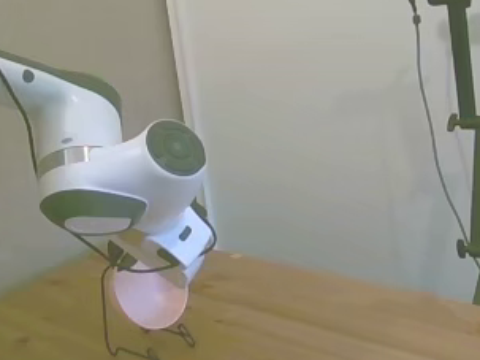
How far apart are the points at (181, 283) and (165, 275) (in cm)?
2.6
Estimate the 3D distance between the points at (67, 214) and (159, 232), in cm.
13.4
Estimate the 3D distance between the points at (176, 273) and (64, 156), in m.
0.247
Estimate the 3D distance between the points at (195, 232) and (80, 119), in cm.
21.0
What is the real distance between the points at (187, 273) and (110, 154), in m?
0.216
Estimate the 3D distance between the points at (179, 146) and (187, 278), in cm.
21.4
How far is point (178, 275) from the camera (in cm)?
81.0
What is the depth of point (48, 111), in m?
0.673
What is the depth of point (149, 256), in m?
0.815
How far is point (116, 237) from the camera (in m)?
0.826
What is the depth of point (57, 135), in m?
0.656
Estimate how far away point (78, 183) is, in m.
0.628
